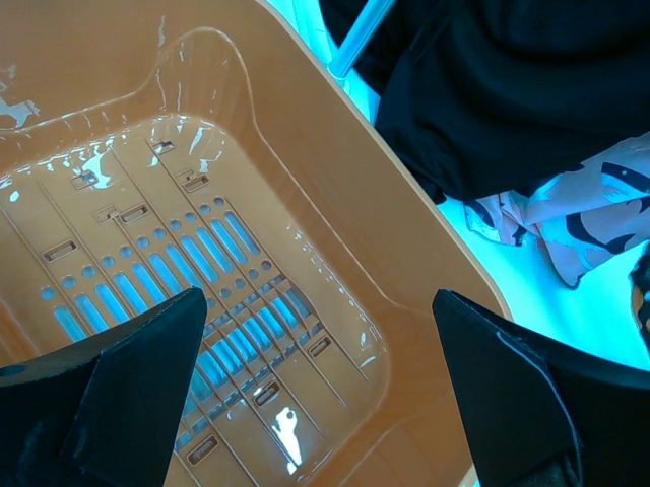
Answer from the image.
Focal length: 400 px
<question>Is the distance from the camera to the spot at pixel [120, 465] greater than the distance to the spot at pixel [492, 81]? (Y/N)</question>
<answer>N</answer>
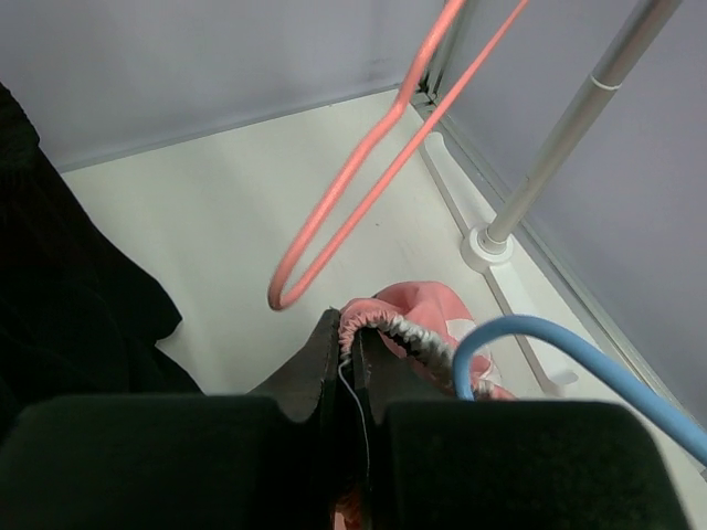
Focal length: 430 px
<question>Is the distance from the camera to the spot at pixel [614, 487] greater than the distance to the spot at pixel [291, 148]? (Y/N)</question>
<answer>N</answer>
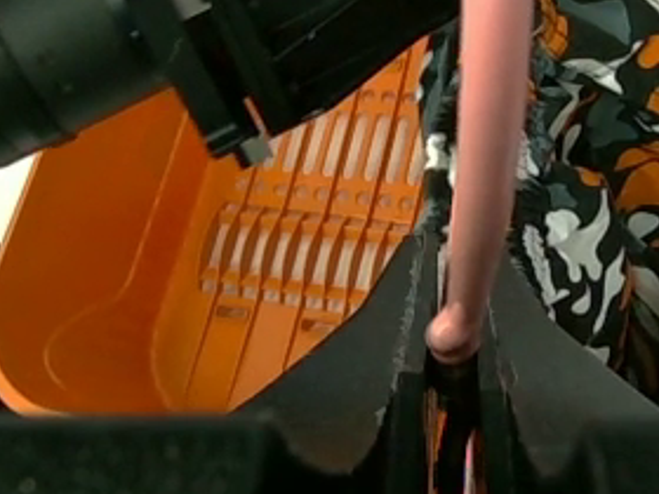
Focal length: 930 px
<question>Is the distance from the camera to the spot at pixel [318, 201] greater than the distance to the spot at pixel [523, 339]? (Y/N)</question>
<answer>Y</answer>
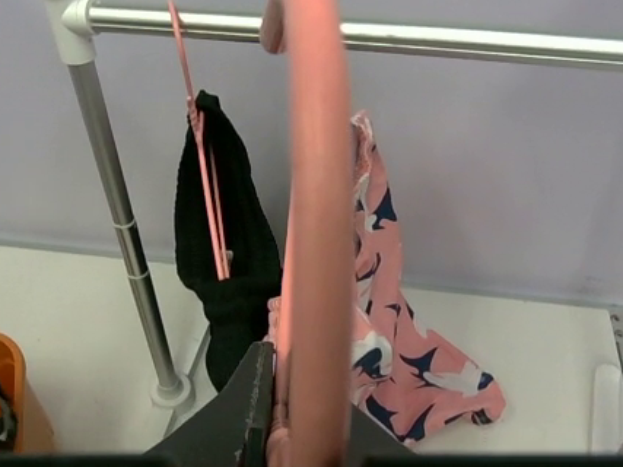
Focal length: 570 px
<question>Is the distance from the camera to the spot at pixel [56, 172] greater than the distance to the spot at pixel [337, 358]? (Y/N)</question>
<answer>Y</answer>
